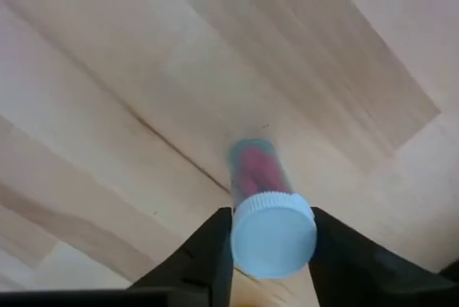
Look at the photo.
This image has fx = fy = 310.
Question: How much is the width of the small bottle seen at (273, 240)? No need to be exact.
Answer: 0.02 metres

